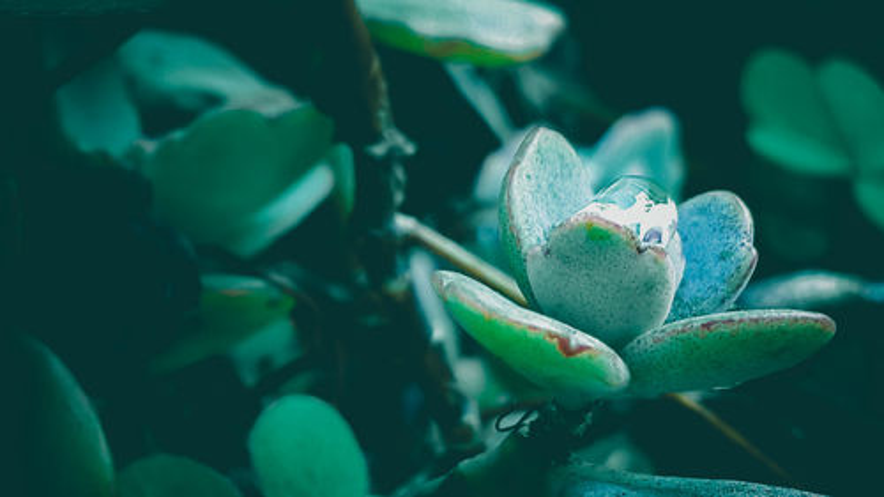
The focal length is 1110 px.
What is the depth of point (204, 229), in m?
0.178
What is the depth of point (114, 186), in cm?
16.4
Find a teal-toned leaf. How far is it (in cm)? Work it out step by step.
Location: (722, 349)
Opposite edges: (630, 368), (833, 328)
Size in pixels = sqrt((833 - 630)^2 + (368 - 328)^2) = 207 px
Physical size ≈ 2.4 cm
Depth = focal length * physical size / size in pixels = 1110 * 2.4 / 207 = 12.9 cm
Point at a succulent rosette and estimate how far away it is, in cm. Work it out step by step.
Location: (626, 273)
Opposite edges: (502, 223), (814, 351)
Size in pixels = sqrt((814 - 502)^2 + (351 - 223)^2) = 337 px
Physical size ≈ 4.0 cm
Depth = focal length * physical size / size in pixels = 1110 * 4.0 / 337 = 13.2 cm
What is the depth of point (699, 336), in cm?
12.4
